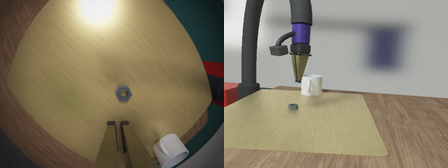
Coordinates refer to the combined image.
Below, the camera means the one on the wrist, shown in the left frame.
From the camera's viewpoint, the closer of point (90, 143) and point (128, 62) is point (128, 62).
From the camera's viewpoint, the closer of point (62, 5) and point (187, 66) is point (62, 5).
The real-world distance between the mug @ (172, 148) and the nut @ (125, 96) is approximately 19cm.
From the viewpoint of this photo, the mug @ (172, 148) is 16cm away.
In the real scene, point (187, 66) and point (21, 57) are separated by 40cm, point to point.
